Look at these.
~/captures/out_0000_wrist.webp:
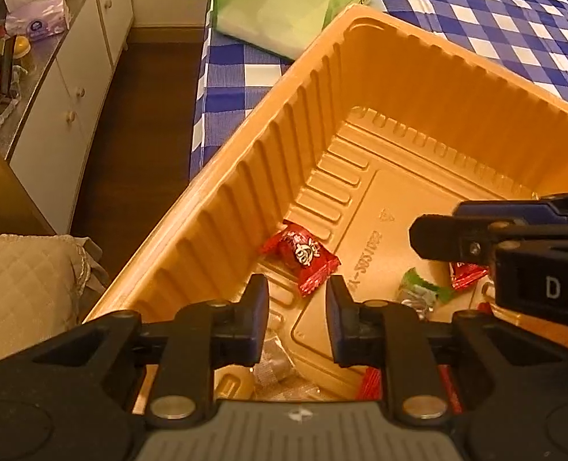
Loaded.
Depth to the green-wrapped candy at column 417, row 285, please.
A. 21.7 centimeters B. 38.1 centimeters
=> A
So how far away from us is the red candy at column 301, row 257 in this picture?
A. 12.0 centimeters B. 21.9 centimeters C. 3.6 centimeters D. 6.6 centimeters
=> B
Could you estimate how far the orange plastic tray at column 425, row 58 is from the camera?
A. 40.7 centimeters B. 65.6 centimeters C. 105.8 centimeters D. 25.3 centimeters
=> D
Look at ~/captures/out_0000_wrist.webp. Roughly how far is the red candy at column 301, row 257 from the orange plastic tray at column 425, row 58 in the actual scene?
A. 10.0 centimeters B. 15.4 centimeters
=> B
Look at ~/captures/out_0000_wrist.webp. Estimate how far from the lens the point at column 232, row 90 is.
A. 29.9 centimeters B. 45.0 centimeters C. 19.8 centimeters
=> A
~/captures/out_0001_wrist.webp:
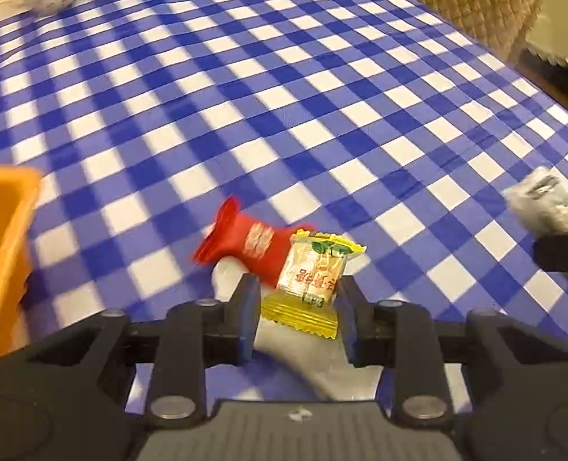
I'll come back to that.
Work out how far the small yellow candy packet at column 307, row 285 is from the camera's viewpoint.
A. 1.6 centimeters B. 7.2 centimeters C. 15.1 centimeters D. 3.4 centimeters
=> C
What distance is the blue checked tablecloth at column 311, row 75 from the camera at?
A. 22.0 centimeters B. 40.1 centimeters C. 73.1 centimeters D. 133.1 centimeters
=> B
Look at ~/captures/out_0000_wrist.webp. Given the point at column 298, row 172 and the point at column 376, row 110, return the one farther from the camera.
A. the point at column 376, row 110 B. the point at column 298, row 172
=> A
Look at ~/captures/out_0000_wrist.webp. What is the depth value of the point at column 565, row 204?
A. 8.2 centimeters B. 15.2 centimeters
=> B
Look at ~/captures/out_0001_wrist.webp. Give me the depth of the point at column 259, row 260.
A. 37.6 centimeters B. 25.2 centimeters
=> B
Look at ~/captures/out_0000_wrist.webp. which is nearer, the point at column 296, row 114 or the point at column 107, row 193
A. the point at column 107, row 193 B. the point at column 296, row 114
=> B
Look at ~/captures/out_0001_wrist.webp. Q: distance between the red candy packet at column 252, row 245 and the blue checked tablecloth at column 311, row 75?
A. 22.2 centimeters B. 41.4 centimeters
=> A
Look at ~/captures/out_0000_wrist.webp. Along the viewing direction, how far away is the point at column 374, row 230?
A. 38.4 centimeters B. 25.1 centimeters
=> B
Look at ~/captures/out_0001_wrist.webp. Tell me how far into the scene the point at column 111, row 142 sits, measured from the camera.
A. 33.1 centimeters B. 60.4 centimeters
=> A
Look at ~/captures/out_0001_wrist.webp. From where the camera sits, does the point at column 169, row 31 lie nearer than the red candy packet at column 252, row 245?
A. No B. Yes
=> A
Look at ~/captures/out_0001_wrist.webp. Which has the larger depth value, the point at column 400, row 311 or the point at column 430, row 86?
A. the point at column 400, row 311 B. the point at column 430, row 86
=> B
